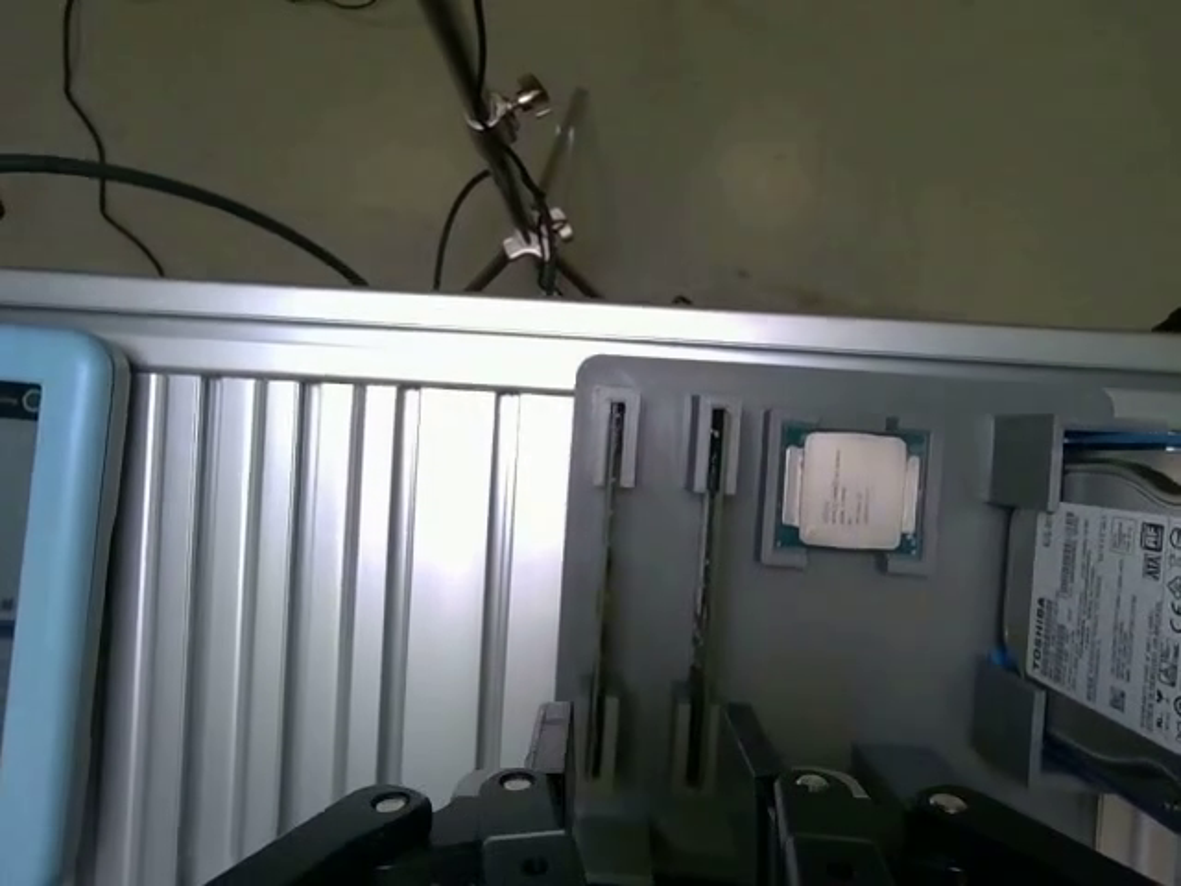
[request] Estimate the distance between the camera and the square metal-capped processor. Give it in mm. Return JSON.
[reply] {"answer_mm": 265}
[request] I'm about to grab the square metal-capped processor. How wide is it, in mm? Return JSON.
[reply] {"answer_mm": 51}
